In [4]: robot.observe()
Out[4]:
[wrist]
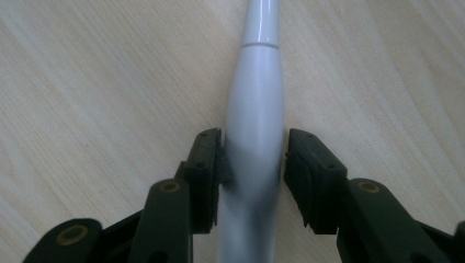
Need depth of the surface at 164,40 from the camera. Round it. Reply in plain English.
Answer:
Judging by eye, the surface at 164,40 is 5 inches from the camera.
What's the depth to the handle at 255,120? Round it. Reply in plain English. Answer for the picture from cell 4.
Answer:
The range from the camera to the handle at 255,120 is 3 inches.
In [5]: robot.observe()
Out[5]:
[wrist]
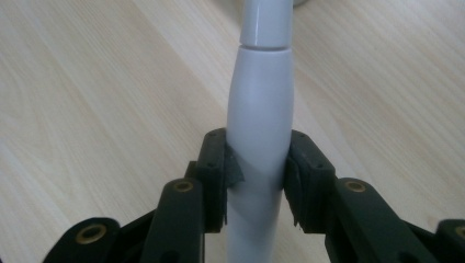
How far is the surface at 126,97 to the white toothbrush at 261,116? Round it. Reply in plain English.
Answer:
The white toothbrush at 261,116 lies at a distance from the surface at 126,97 of about 6 inches.
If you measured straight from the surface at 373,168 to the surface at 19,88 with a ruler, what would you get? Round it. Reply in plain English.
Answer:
distance from the surface at 373,168 to the surface at 19,88 is roughly 11 inches
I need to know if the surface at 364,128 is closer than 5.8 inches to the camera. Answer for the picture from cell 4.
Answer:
yes
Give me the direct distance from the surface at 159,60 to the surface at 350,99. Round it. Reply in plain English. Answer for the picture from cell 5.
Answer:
A straight line from the surface at 159,60 to the surface at 350,99 would be 6 inches long.
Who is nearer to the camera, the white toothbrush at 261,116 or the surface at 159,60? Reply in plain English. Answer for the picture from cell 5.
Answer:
Measured from the camera, the closer of the white toothbrush at 261,116 and the surface at 159,60 is the white toothbrush at 261,116.
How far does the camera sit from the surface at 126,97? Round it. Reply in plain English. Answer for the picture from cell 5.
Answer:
The surface at 126,97 lies at roughly 8 inches from the camera.
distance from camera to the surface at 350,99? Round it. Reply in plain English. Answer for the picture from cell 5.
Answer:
Judging by eye, the surface at 350,99 is 7 inches from the camera.
